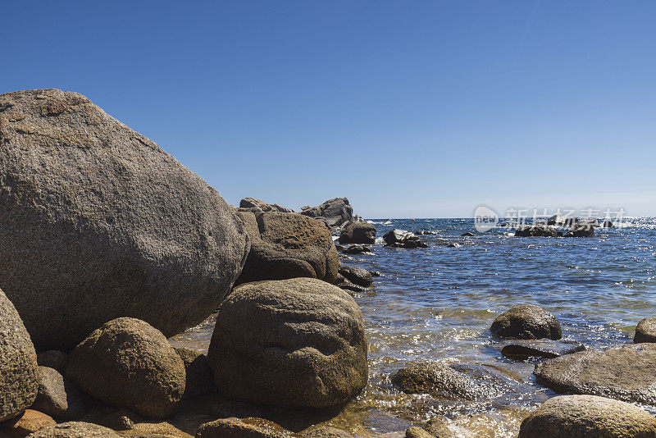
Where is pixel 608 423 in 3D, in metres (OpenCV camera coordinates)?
(2.12, 1.54, 3.38)

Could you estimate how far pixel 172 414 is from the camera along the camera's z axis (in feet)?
12.8

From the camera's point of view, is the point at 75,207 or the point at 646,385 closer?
the point at 75,207

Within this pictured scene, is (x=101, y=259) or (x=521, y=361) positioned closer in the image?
(x=101, y=259)

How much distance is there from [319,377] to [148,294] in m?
1.94

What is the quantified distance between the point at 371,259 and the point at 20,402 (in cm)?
1875

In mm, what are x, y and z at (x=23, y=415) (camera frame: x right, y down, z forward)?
(-2143, 1382, 3150)

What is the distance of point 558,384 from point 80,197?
5509 millimetres

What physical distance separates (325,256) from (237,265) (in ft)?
17.0

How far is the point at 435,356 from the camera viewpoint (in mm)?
6438

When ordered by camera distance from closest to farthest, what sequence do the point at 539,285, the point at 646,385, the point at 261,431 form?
the point at 261,431 → the point at 646,385 → the point at 539,285

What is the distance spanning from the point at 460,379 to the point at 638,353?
8.11ft

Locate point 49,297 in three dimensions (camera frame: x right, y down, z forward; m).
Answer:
(-2.54, 0.71, 4.09)

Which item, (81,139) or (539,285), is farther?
(539,285)

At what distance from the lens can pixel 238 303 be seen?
180 inches

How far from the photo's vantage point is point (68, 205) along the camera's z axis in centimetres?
410

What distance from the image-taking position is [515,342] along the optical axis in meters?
7.14

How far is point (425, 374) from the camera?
5.25 meters

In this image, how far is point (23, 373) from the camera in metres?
3.06

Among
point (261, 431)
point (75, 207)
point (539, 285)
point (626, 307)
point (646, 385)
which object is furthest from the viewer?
point (539, 285)

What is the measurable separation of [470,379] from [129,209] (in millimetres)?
4309

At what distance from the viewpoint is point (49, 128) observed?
438 cm

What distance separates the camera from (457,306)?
33.1ft
